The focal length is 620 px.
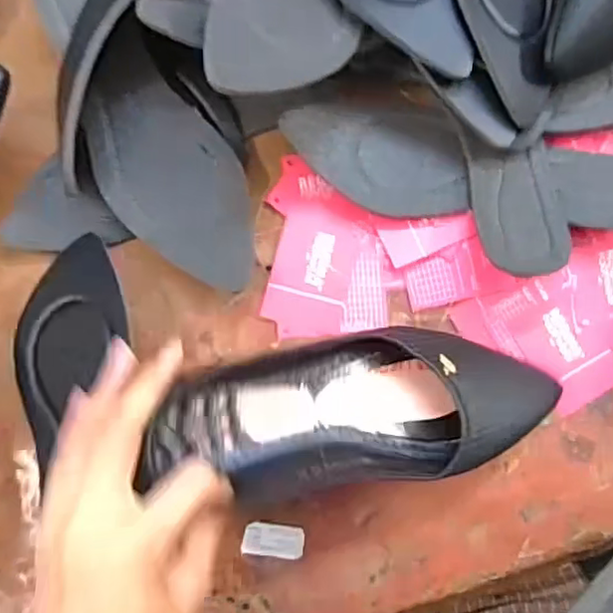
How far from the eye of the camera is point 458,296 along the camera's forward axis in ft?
1.36

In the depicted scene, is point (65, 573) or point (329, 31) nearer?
point (65, 573)

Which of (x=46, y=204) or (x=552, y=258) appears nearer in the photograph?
(x=552, y=258)

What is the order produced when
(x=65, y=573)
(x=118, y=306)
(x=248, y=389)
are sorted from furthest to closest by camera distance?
(x=118, y=306) → (x=248, y=389) → (x=65, y=573)

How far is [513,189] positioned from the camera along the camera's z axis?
39.9cm

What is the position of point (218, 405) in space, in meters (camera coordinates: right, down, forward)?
(-0.047, 0.058, 0.366)

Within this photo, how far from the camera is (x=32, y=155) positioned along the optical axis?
48.2cm

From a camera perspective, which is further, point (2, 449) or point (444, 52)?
point (2, 449)

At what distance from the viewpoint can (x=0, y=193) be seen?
471mm

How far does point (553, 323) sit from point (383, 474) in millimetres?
159

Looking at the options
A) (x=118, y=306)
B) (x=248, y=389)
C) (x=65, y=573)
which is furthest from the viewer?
(x=118, y=306)

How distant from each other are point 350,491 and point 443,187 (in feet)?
0.69

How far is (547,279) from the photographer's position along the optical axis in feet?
1.33

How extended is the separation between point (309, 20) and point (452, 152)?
0.12 metres

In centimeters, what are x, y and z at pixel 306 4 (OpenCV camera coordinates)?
(0.4, -17.4, 38.1)

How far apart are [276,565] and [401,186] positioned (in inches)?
10.38

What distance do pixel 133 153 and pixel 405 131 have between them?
0.18 metres

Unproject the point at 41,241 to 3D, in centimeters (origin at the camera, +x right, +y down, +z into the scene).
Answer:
(-16.9, -4.1, 44.8)

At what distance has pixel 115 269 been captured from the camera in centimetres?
42.9

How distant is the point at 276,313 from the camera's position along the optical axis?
1.413ft

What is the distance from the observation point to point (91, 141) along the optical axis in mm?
439

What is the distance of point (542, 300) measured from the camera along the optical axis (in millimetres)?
405

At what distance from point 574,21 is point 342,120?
0.15 metres
